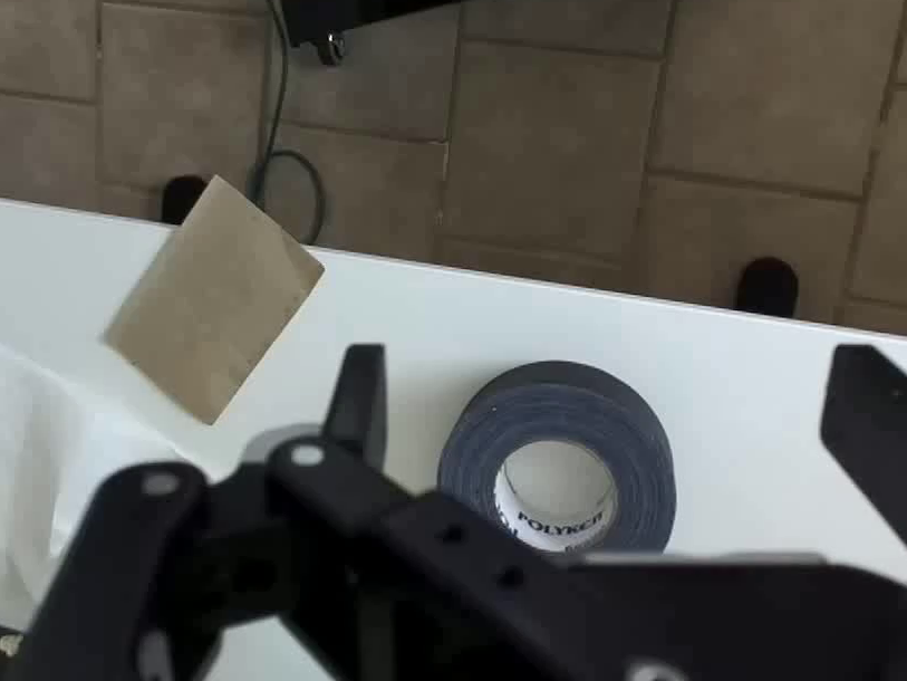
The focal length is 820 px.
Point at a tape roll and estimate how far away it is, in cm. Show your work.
Location: (638, 470)
Edges: (440, 457), (672, 457)
Apparent size = 672 - 440 = 232 px
True size ≈ 14.8 cm
Depth = focal length · true size / apparent size = 820 · 14.8 / 232 = 52.3 cm
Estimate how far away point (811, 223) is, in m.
1.276
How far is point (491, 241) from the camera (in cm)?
138.4
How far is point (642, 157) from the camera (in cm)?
130.2
